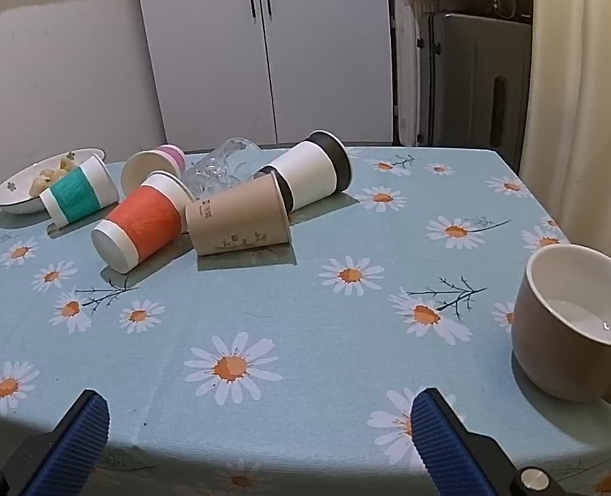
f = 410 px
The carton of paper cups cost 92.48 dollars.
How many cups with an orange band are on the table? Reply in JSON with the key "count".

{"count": 1}

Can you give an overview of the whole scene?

A table covered with a light blue daisy-print cloth holds a group of tipped-over paper cups, a clear plastic item and a plate with some food on it. A mug stands upright on the right side. Behind the table are pale cabinet doors, a dark grey appliance-like object and a cream curtain.

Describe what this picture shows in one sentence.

Several paper cups lie on their sides on a table with a floral cloth, with a mug standing at the right and two gripper fingers at the bottom edge.

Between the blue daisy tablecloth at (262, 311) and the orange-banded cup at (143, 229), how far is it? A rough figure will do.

The orange-banded cup at (143, 229) and the blue daisy tablecloth at (262, 311) sit about 139 mm from each other.

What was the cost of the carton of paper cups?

92.48 dollars

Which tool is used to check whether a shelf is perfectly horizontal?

A spirit level

